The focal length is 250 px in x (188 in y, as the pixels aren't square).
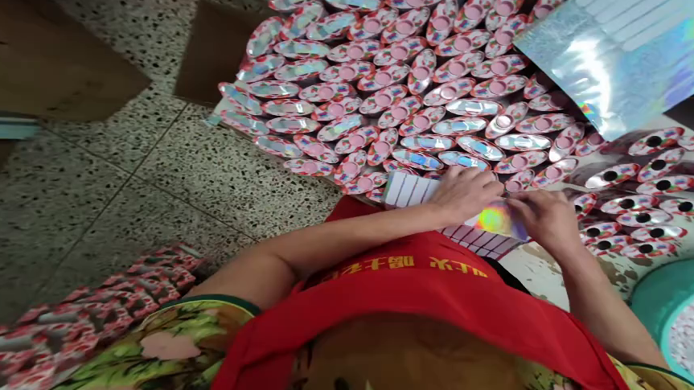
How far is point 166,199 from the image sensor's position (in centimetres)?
149.3

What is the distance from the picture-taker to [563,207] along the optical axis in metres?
0.287

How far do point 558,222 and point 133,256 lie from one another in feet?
6.556

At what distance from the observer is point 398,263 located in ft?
0.961

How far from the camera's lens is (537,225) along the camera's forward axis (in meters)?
0.298

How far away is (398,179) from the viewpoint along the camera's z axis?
1.305 ft

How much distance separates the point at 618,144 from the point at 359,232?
18.24 inches

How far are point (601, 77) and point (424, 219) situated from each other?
355 millimetres

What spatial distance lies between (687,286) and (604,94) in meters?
0.434

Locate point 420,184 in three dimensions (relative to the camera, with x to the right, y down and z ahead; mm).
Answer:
(119, -22, 386)

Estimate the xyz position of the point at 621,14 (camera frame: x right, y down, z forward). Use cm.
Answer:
(33.9, -29.8, 21.9)

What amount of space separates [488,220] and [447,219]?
0.115 meters

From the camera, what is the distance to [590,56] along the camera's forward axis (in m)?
0.251

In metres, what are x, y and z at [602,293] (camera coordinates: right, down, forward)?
(0.298, 0.155, 0.248)

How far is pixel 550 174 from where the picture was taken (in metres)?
0.346

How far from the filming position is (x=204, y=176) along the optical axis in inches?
54.20

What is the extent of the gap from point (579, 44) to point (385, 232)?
0.419m

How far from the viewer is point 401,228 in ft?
1.024
